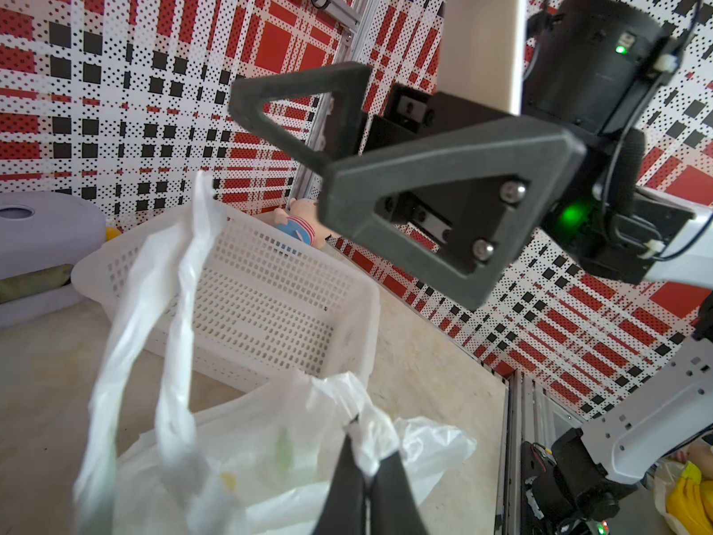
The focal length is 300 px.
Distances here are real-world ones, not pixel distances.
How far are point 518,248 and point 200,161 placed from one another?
0.638 metres

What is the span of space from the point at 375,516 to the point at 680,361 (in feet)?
1.502

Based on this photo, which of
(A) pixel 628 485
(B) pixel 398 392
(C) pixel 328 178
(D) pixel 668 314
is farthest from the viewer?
(D) pixel 668 314

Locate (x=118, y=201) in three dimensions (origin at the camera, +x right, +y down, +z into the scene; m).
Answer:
(-0.402, -0.105, 0.520)

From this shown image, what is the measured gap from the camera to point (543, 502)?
1.436 ft

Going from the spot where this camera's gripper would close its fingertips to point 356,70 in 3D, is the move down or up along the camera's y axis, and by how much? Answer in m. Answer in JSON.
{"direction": "up", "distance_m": 0.148}

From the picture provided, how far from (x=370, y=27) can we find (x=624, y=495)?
35.41 inches

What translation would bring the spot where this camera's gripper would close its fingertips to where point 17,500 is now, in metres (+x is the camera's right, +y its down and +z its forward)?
(-0.291, 0.136, 0.171)

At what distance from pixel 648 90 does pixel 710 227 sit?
0.118m

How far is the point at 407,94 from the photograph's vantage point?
6.79 inches

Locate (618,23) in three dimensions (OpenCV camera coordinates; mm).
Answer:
(128, -112, 142)

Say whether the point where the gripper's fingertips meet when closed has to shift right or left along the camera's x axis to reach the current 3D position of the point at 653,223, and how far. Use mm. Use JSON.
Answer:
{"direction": "right", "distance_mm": 194}

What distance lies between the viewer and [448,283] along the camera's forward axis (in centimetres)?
10.7

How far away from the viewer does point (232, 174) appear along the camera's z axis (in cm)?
67.9

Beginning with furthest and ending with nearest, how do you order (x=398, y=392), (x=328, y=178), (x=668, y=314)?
(x=668, y=314) > (x=398, y=392) > (x=328, y=178)

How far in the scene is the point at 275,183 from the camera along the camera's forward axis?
2.598 feet

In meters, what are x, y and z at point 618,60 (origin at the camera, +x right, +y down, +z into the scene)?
(0.133, -0.099, 0.147)

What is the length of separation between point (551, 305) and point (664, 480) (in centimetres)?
40.1

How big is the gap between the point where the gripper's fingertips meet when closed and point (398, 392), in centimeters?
47.0

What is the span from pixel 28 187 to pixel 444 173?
568 millimetres

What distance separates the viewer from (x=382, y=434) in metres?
0.086

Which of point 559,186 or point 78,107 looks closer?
point 559,186

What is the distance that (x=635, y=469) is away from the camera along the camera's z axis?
0.360 metres

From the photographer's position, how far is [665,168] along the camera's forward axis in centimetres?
51.6

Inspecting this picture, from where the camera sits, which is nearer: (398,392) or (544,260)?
(398,392)

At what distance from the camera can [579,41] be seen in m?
0.151

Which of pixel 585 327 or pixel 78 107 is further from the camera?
pixel 585 327
